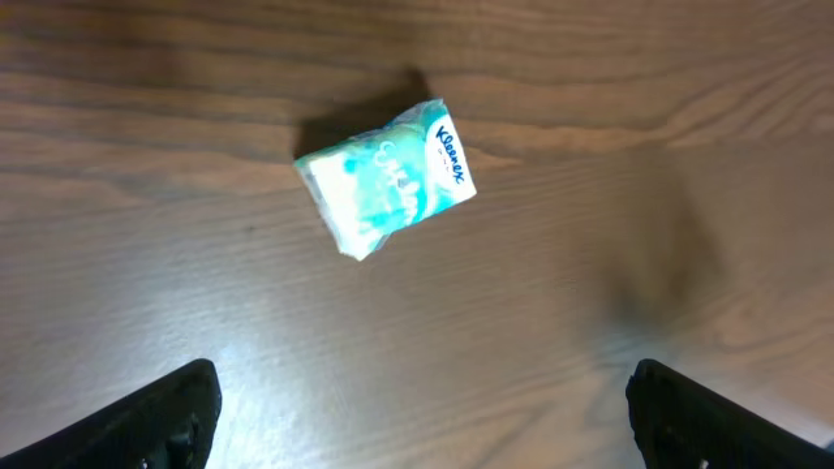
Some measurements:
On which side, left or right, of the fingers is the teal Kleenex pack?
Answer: Left, I think.
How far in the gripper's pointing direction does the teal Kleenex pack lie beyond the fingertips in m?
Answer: 0.105 m more.
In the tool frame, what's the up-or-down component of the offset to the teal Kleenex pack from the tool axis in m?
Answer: A correction of 0.014 m up.
